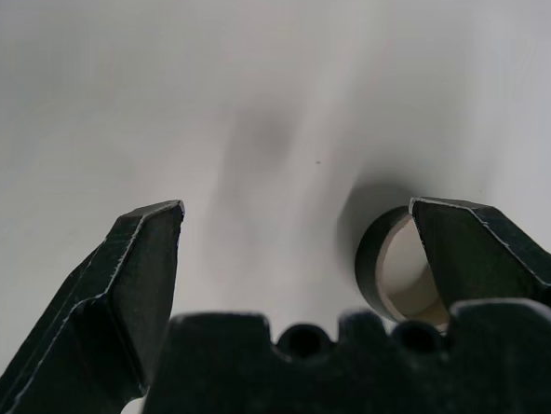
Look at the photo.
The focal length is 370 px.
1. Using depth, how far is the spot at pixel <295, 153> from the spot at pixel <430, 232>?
Somewhere around 70 mm.
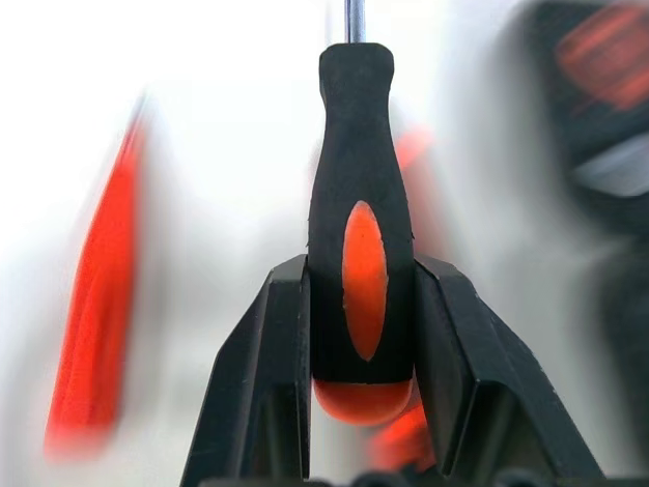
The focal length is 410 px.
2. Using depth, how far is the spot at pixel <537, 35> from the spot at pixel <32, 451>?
Somewhere around 265 mm.
